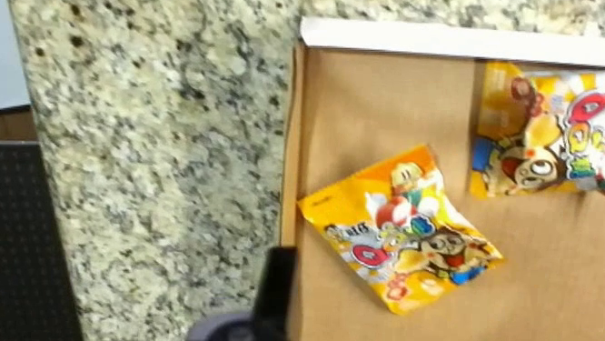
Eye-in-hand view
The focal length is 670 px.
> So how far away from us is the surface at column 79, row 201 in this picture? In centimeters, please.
42.6 centimeters
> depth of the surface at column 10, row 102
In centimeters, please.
121.4 centimeters
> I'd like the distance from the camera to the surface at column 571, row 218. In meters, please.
0.418 meters
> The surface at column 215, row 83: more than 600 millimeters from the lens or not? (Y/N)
N
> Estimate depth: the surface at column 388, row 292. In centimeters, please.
44.2 centimeters
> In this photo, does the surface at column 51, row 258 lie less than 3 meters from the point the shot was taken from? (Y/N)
Y
